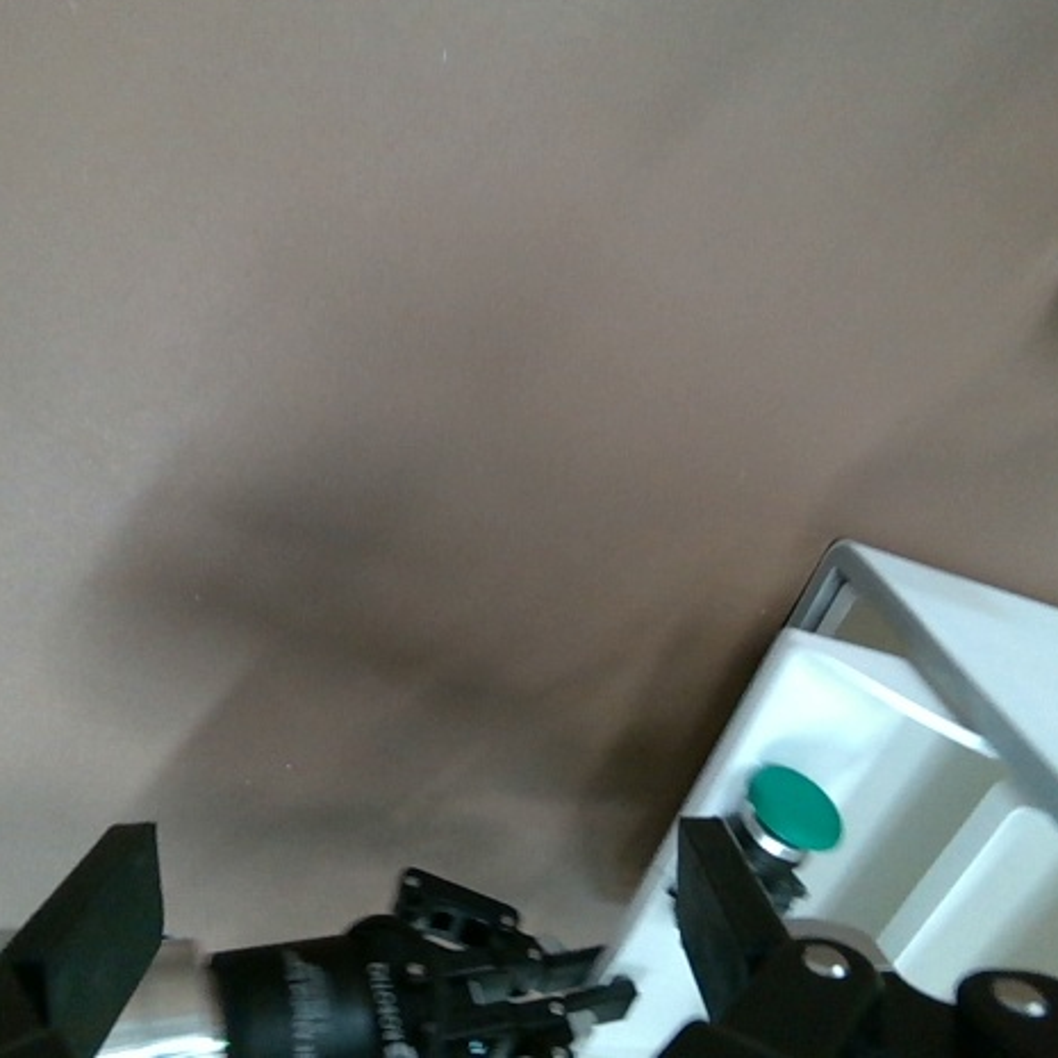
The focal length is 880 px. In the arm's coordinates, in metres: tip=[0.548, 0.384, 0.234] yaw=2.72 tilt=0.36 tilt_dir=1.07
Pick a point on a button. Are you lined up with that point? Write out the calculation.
Button: pixel (795, 811)
Where the gripper would land: (461, 405)
Error right in the image ≈ 0.136 m
Error up in the image ≈ -0.140 m
Image right, in the arm's axes = (cos(yaw), sin(yaw)) = (cos(2.72), sin(2.72)) = (-0.912, 0.409)
Image up, in the arm's axes = (-sin(yaw), cos(yaw)) = (-0.409, -0.912)
Move = error right × image right + error up × image up = 0.136 × (-0.912, 0.409) + (-0.140) × (-0.409, -0.912) = (-0.067, 0.183) m
Target = tip + move = (0.548, 0.384) + (-0.067, 0.183) = (0.481, 0.567) m
Length of the move = √((-0.067)² + 0.183²) = 0.195 m
Lined up (within 0.02 m)? 0.195 ≥ 0.02, so no
